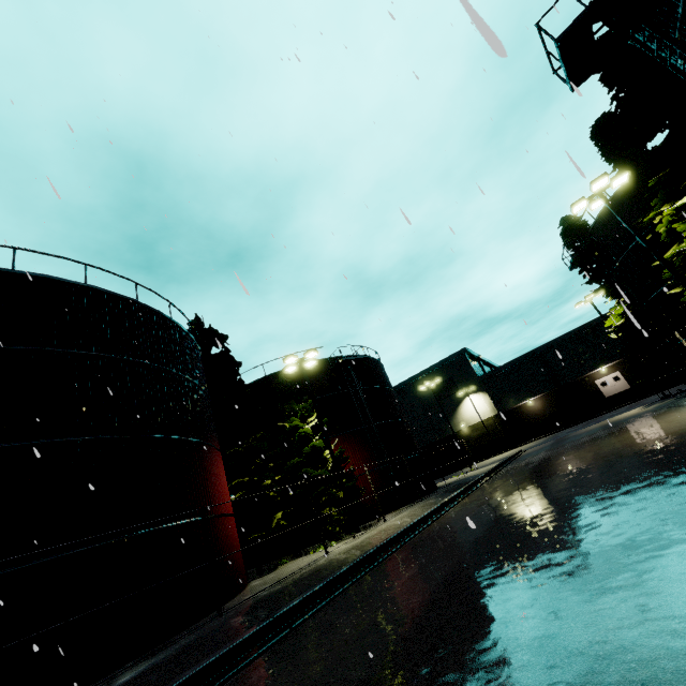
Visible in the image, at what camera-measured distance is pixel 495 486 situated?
15773mm

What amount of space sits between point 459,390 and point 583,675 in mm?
53932

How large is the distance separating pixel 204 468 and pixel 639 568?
1431 centimetres

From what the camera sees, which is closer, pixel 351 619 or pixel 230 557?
pixel 351 619

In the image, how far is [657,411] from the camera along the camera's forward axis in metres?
20.3

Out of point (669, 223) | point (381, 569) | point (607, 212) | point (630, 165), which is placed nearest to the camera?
point (381, 569)

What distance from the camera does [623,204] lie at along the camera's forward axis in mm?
21125

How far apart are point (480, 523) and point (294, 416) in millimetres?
14452

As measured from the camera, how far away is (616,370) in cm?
4631

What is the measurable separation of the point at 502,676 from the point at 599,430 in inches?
1030

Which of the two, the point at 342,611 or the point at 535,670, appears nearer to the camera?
the point at 535,670

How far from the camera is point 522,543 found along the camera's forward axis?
19.8 ft

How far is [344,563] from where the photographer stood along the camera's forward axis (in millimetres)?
11891

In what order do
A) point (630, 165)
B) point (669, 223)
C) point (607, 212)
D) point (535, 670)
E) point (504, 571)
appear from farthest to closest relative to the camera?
point (607, 212), point (630, 165), point (669, 223), point (504, 571), point (535, 670)

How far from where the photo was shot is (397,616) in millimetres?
5023

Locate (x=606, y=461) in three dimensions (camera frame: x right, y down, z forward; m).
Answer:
(8.22, 3.70, 10.71)

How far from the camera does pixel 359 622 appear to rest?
17.8 feet

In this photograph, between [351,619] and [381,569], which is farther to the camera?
[381,569]

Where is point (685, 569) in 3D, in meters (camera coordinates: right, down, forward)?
(3.30, 2.18, 3.30)

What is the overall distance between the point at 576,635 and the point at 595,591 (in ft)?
2.71

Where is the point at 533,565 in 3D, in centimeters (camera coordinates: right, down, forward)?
(271, 317, 489)

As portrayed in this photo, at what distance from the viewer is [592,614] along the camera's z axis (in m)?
3.19

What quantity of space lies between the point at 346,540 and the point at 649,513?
14502 millimetres
